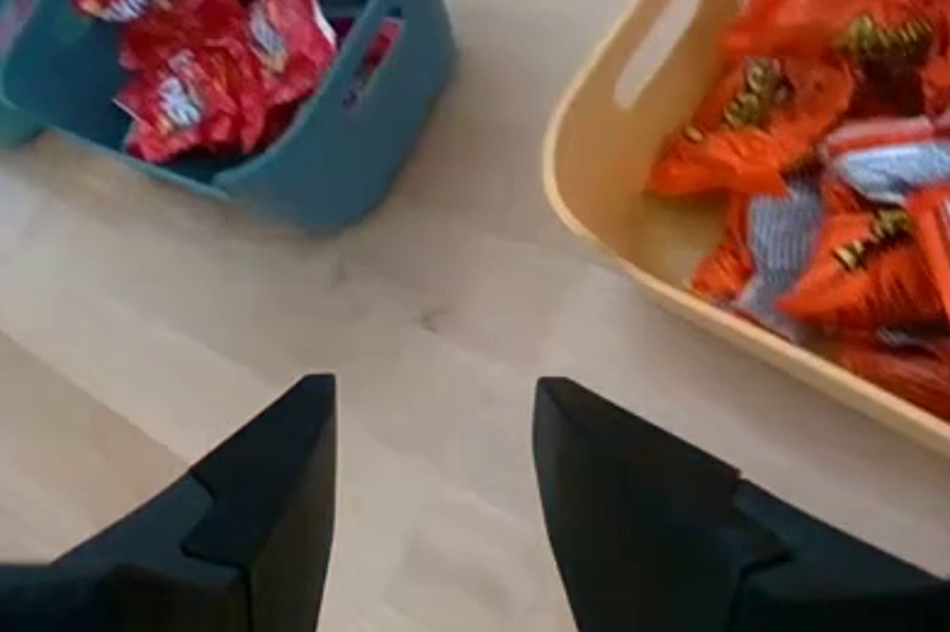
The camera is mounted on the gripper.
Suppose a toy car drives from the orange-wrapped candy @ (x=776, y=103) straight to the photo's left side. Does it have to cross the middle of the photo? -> yes
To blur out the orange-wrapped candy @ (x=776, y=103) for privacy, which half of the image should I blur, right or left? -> right
